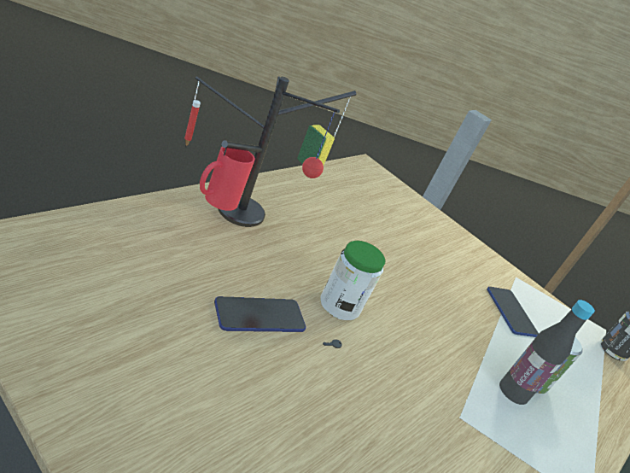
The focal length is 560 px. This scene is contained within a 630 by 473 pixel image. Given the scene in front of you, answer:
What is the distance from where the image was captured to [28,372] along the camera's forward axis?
0.757 metres

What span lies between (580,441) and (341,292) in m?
0.512

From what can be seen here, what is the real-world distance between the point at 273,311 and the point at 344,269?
149 millimetres

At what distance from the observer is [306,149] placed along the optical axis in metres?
1.206

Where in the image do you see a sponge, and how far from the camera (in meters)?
[314, 144], 1.185 meters

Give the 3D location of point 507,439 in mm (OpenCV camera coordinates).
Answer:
(331, 348, 966)

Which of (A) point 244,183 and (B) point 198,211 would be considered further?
(B) point 198,211

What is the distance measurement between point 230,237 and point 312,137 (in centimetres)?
27.6

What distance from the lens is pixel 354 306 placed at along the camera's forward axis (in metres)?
1.041

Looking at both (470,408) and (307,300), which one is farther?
(307,300)

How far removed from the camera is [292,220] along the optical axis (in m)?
1.278

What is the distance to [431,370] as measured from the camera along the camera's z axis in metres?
1.040

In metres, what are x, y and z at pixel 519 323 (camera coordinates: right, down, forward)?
(0.454, 0.192, 1.246)

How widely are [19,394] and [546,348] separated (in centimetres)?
83.0

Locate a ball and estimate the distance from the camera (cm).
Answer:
(312, 167), 101.2 cm

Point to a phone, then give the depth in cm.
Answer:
(259,314), 98.8 cm

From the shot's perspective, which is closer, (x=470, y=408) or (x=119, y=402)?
(x=119, y=402)

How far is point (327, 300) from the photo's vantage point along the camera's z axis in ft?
3.459

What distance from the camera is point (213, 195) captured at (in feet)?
3.543

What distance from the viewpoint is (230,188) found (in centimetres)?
106.7
